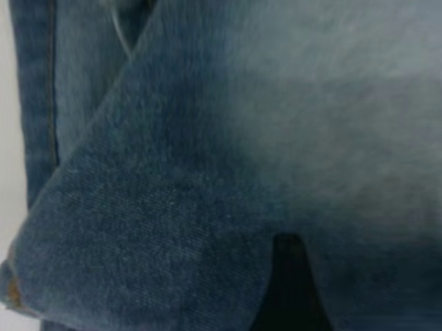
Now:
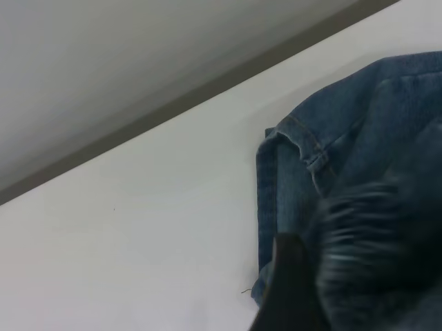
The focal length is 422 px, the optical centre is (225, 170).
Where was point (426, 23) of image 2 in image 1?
out of view
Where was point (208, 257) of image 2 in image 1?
out of view
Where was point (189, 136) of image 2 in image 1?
out of view
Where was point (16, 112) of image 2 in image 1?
out of view
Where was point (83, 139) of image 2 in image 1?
out of view
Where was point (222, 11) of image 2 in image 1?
out of view
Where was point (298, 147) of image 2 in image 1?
out of view
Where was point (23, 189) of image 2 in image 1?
out of view
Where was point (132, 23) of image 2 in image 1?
out of view
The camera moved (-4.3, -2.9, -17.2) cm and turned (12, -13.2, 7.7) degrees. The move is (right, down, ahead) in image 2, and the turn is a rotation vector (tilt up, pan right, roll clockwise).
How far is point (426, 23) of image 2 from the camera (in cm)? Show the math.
Match in image 1: out of view, so can't triangulate
Estimated depth ≈ 34.4 cm
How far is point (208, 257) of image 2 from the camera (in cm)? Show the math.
Match in image 1: out of view, so can't triangulate
Estimated depth ≈ 35.8 cm
